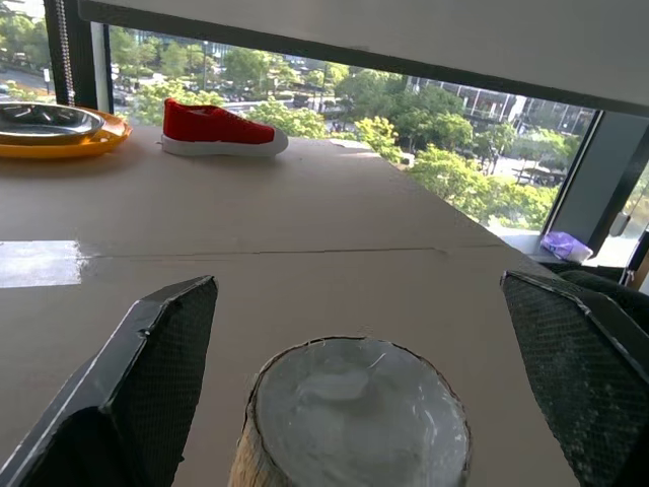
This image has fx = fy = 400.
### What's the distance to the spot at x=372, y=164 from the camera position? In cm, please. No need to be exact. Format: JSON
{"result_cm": 62}

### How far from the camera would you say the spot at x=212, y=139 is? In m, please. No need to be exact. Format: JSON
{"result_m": 0.53}

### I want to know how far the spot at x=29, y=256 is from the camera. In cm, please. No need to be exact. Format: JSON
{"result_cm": 27}

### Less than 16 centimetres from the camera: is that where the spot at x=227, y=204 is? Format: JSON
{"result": false}

